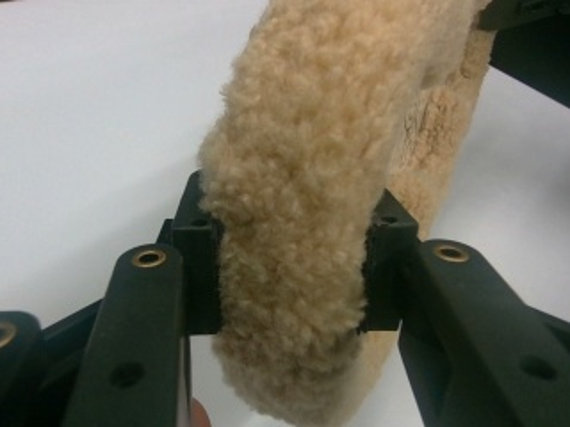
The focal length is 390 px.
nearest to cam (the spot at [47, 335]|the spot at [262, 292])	The spot at [47, 335].
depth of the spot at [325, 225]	0.08 m.
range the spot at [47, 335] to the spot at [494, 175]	0.37 m.
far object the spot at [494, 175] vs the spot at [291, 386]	The spot at [494, 175].
